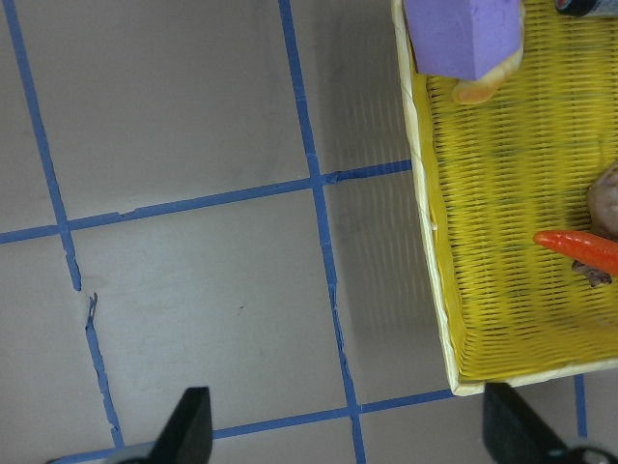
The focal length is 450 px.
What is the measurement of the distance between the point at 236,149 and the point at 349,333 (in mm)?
207

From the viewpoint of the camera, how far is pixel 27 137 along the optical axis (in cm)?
40.5

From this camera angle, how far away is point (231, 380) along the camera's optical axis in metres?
0.447

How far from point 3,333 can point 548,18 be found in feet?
1.915

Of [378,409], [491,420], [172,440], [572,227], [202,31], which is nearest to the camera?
[172,440]

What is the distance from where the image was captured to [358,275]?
43.2 centimetres

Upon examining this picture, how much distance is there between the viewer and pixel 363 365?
1.466 ft

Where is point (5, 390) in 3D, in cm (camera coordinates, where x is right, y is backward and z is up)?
(-30.5, -44.5, -15.6)

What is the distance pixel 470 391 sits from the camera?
0.372m

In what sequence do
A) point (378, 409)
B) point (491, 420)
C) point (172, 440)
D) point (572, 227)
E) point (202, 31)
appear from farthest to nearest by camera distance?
point (378, 409) > point (572, 227) > point (202, 31) > point (491, 420) > point (172, 440)

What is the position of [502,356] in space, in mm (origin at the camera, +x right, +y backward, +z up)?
(170, -397, -108)

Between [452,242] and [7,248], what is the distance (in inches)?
16.44

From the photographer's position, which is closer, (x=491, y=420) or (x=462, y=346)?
(x=491, y=420)

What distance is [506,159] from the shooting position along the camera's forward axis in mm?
408

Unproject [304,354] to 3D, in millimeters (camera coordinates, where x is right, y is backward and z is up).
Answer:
(-6, -444, -119)

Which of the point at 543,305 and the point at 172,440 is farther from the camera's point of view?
the point at 543,305

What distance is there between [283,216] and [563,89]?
277 mm

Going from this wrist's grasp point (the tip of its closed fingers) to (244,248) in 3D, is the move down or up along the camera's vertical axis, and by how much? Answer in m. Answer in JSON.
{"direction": "up", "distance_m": 0.043}

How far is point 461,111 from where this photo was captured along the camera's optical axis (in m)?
0.400

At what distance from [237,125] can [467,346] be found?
29.0cm

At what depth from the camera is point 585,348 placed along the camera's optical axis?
390 mm

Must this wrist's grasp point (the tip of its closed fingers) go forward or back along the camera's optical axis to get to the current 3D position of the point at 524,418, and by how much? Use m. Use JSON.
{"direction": "back", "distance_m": 0.040}

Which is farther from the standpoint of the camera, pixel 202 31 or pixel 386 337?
pixel 386 337

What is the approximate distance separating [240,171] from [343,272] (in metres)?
0.135

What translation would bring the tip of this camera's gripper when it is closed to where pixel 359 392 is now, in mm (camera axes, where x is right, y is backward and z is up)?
(37, -291, -102)

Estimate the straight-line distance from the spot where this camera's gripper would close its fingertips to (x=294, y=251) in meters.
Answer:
0.271

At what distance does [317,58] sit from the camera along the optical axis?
39.8cm
